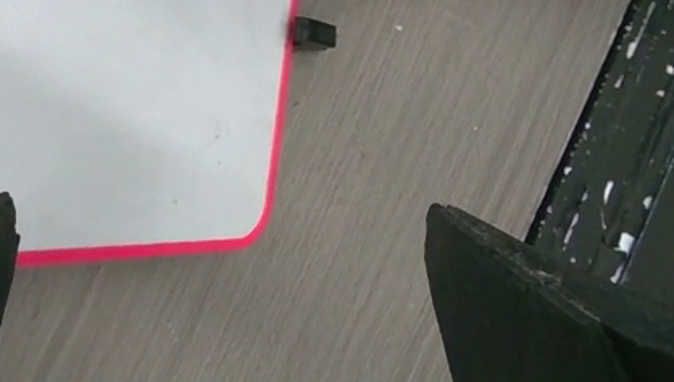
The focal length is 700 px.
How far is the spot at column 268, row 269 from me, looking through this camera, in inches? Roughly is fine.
16 in
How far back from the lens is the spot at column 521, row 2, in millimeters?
450 mm
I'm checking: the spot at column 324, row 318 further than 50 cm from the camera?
no
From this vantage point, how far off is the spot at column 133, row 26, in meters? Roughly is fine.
0.29 m
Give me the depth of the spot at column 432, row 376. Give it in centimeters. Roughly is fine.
45 cm
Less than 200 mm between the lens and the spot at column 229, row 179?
no
